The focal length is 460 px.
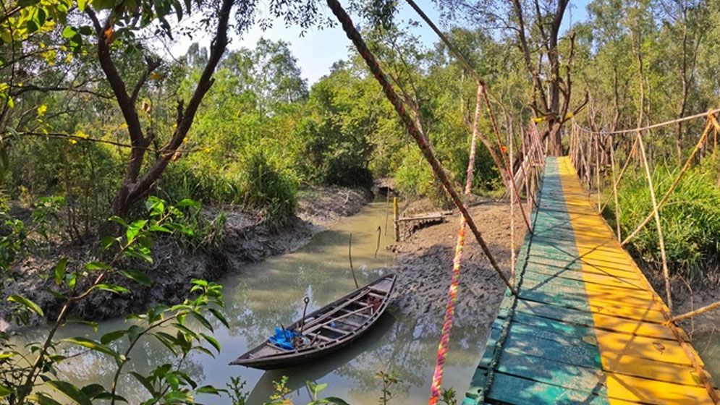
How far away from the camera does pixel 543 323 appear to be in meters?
2.50

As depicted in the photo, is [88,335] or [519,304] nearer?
[519,304]

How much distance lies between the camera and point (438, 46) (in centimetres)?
1961

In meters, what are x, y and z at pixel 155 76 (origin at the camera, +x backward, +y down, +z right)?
(-3.26, -0.89, -1.45)

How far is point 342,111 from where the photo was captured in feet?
51.2

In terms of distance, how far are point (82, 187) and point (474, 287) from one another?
5.56 m

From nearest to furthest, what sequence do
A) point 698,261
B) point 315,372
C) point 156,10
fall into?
1. point 156,10
2. point 315,372
3. point 698,261

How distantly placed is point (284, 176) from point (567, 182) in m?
5.70

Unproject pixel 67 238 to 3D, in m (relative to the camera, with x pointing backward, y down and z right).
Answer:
(-6.29, 0.49, -3.98)

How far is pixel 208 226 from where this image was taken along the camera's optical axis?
748 centimetres

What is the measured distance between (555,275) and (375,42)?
8755mm

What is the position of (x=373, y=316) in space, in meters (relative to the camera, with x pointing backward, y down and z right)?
(-5.60, 1.38, 0.16)

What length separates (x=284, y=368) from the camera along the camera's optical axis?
450 cm

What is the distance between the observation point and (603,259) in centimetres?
373

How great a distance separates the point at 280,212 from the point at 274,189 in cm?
50

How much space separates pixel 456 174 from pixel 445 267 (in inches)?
237

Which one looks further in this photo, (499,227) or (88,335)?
(499,227)

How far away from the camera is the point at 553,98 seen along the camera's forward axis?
35.1 feet

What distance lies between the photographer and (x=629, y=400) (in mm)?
1819

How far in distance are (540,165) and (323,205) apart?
6497 millimetres

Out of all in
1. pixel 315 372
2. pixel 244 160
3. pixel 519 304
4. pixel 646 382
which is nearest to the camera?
pixel 646 382

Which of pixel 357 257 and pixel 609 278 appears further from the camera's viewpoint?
pixel 357 257

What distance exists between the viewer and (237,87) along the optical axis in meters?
14.2
